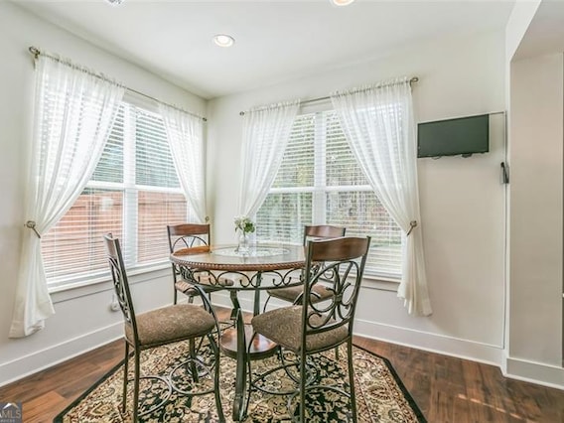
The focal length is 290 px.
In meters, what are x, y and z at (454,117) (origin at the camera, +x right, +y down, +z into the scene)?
(1.44, -0.79, 2.46)

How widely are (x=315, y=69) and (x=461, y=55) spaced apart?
4.19ft

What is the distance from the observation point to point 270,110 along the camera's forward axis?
3289 millimetres

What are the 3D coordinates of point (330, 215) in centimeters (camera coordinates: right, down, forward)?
(50, 5, 304)

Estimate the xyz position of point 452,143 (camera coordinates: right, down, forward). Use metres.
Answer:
(1.38, -0.55, 2.37)

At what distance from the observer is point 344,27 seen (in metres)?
2.29

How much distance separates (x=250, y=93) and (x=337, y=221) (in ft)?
6.10

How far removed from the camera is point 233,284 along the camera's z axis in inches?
71.5

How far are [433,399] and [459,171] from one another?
1.72 metres

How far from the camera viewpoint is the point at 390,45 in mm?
2556

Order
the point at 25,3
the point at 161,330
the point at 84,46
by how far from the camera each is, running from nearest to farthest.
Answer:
the point at 161,330
the point at 25,3
the point at 84,46

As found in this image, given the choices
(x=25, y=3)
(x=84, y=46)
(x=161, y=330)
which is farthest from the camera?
(x=84, y=46)

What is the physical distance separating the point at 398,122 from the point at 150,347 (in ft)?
8.31

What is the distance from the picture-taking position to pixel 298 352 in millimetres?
1457

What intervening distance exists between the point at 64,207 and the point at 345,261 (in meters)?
2.17

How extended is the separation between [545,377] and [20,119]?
4089mm

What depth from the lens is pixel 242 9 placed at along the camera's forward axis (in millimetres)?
2067

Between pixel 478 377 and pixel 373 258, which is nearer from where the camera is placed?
pixel 478 377

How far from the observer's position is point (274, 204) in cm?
338

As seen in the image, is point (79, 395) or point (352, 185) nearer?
point (79, 395)

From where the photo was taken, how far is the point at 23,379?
79.1 inches

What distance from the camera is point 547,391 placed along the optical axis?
6.39 ft
